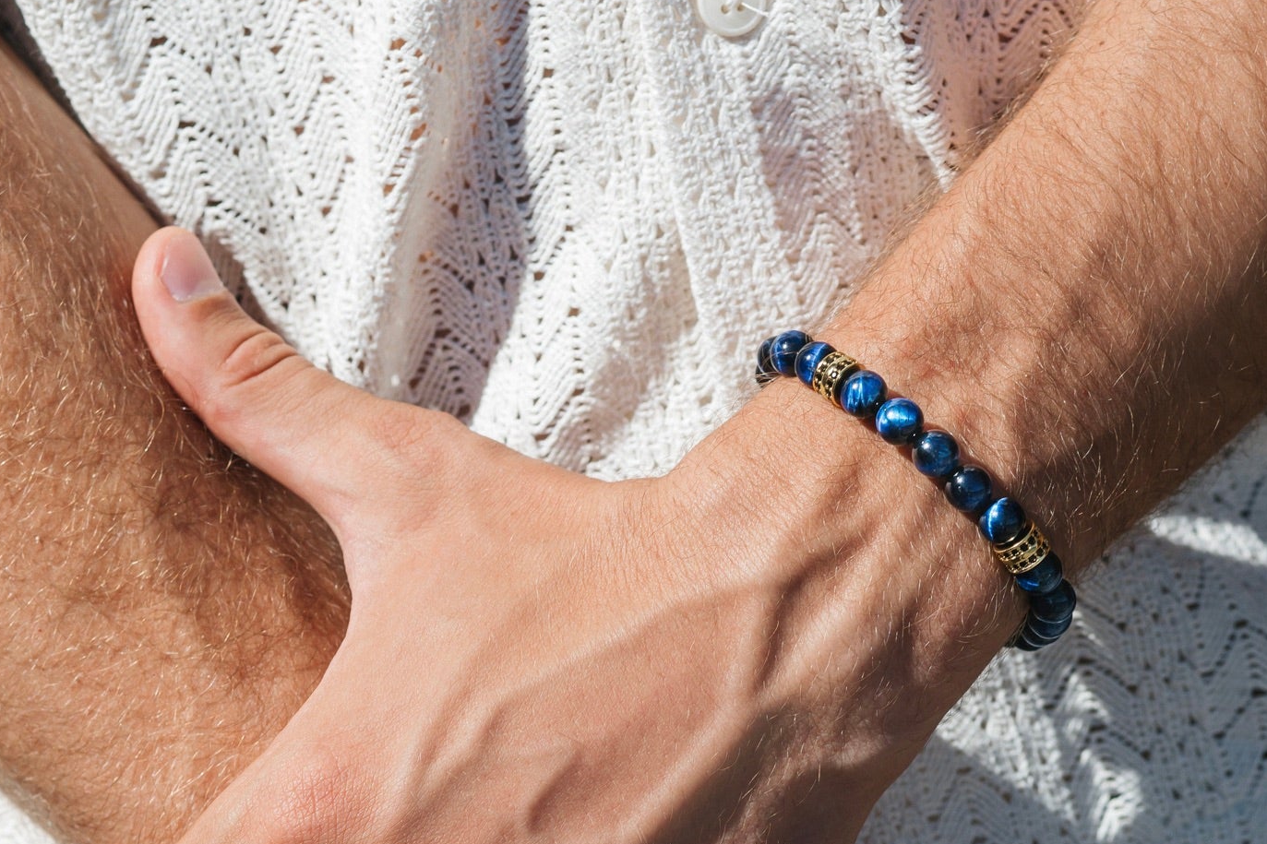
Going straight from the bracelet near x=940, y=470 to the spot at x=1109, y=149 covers 61 mm.
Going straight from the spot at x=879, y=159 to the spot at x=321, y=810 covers 153 mm.
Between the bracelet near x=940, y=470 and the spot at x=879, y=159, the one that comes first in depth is the bracelet near x=940, y=470.
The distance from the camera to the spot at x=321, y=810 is 264 mm.
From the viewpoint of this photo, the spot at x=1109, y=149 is 284 mm away.
